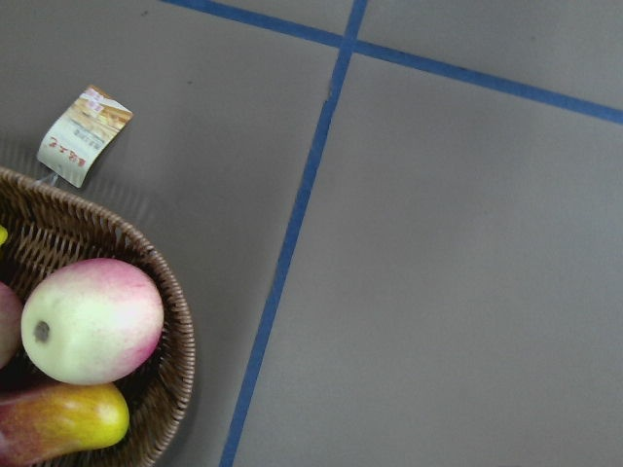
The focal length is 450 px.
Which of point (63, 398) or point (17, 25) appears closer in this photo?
point (63, 398)

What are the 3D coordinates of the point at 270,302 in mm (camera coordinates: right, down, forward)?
(-33, 54, 347)

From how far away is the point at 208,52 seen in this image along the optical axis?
1.137ft

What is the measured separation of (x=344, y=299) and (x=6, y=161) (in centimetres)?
28.7

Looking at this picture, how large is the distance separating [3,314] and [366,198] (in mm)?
269

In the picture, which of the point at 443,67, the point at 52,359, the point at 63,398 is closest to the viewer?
the point at 52,359

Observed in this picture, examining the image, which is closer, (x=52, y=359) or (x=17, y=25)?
(x=52, y=359)

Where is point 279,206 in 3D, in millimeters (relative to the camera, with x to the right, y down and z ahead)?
(-25, -20, 346)

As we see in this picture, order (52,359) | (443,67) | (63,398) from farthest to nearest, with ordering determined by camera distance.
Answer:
(443,67)
(63,398)
(52,359)

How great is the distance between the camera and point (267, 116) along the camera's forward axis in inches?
13.60

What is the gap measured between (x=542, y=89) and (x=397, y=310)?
19.8cm

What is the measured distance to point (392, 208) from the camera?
0.342 metres

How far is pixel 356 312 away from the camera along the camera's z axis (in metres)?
0.344

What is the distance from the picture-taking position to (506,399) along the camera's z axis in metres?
0.340

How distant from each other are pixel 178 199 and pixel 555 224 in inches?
11.28

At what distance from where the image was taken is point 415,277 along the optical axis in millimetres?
342

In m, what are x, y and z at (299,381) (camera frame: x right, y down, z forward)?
(-0.010, 0.116, 0.347)

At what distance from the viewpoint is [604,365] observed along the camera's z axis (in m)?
0.337

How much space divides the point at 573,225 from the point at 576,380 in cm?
11.7

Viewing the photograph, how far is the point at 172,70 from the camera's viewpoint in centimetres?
34.8

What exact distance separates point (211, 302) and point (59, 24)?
0.248 m

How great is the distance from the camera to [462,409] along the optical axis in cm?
34.2

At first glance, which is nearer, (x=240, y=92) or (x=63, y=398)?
(x=63, y=398)
